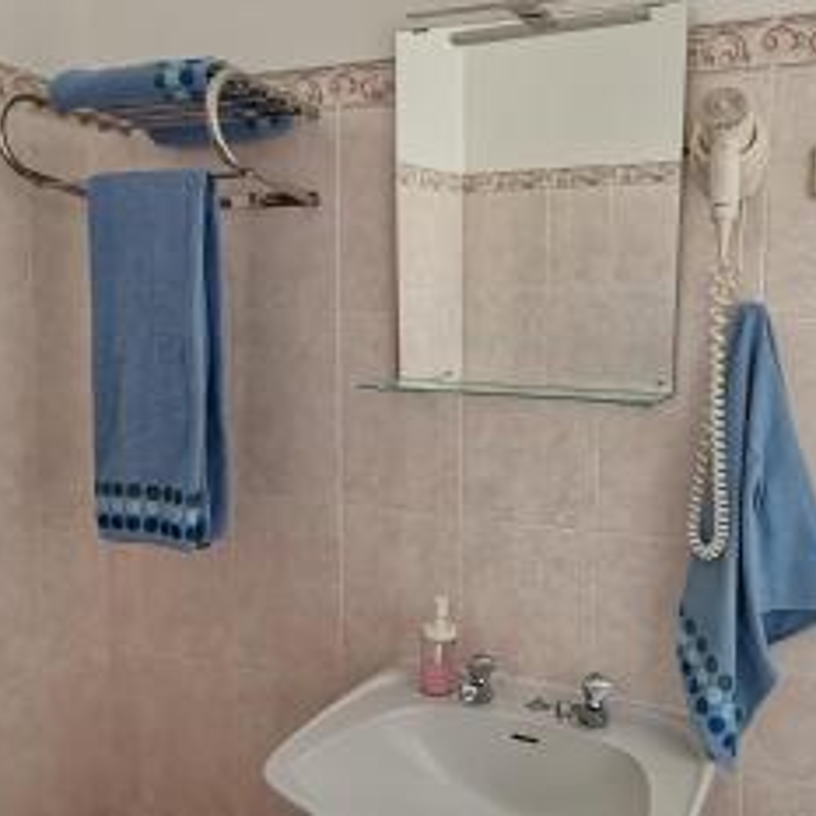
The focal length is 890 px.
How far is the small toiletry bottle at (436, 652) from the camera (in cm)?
140.5
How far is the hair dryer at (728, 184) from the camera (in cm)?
115.5
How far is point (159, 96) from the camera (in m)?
1.352
